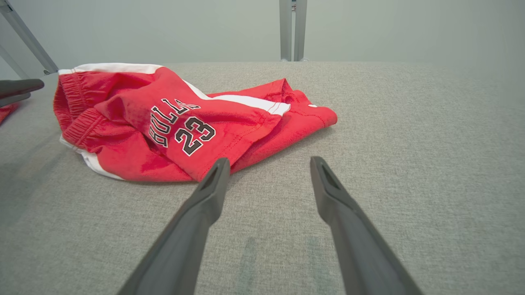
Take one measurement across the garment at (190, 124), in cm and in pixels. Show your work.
Actual span ≈ 30.1 cm
Opposite edges: (57, 119), (317, 130)
Apparent span = sqrt((317 - 57)^2 + (130 - 119)^2) = 260 px
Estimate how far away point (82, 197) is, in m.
0.199
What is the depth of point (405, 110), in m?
0.253
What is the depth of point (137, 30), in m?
0.692
